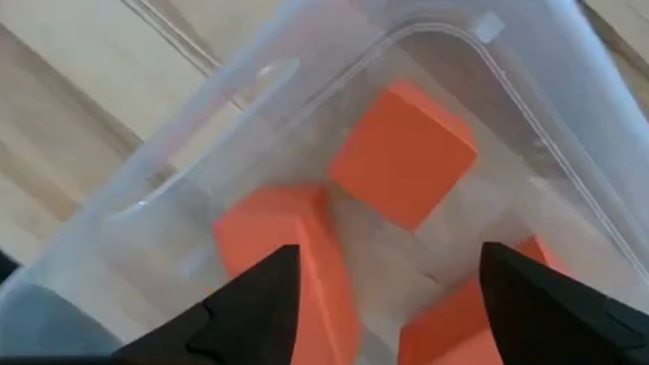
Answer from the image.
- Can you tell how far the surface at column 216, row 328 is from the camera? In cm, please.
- Its depth is about 6.6 cm.
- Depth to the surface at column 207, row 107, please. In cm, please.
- Approximately 16.3 cm.
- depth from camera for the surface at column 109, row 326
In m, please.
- The depth is 0.213 m.
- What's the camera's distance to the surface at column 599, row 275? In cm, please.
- 15.0 cm or so.
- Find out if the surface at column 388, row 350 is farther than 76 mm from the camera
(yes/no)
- Yes
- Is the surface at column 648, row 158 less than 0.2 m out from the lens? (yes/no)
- Yes
